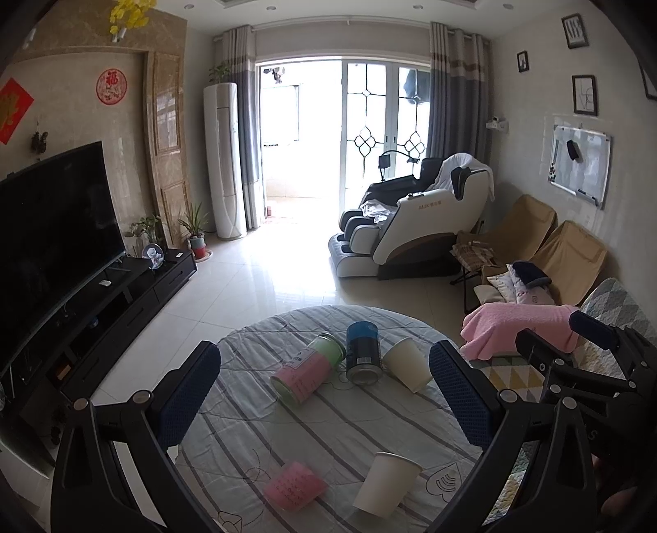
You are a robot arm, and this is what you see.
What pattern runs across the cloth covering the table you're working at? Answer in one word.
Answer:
Stripes
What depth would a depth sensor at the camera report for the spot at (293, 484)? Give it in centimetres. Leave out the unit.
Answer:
23
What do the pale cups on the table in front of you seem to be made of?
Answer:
They seem to be made of paper.
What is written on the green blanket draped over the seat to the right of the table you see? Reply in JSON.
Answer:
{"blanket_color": "pink", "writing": null, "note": "The blanket on the seat is pink, not green, and no writing is visible on it."}
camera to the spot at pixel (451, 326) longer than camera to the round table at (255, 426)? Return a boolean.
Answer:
true
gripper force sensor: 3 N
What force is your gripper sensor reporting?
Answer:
It reads 3 N.
